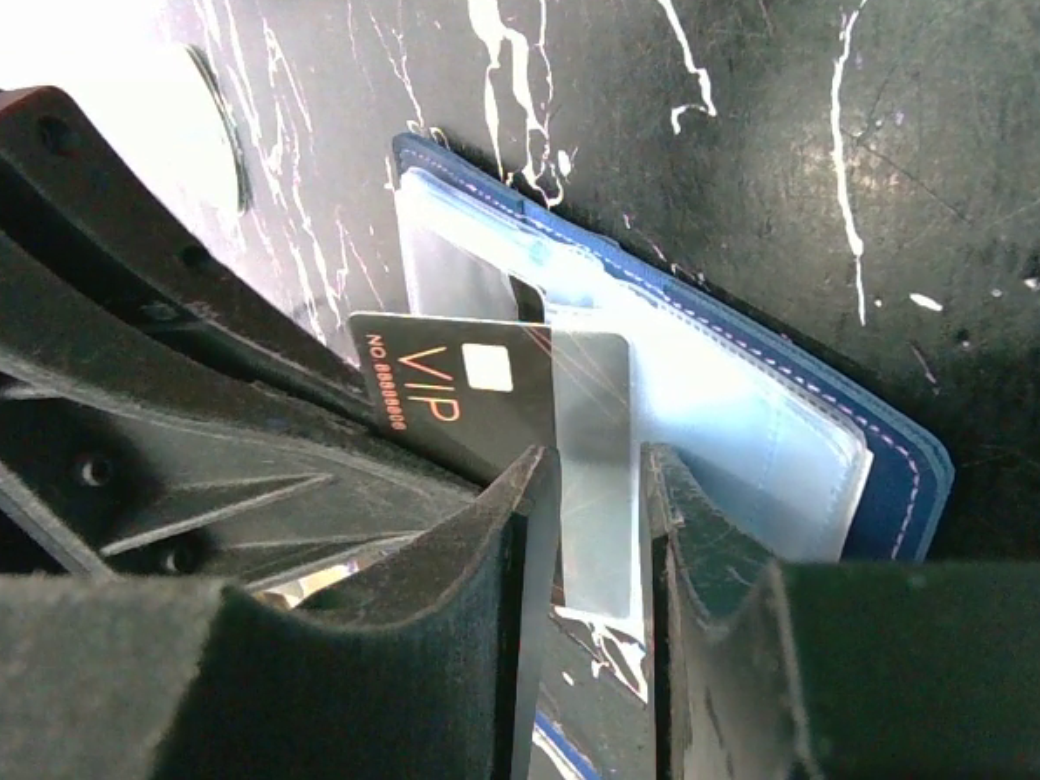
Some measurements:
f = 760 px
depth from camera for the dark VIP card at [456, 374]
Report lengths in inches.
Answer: The camera is 5.9 in from the dark VIP card at [456, 374].
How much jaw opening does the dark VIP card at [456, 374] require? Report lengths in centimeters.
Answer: 3.7 cm or so.
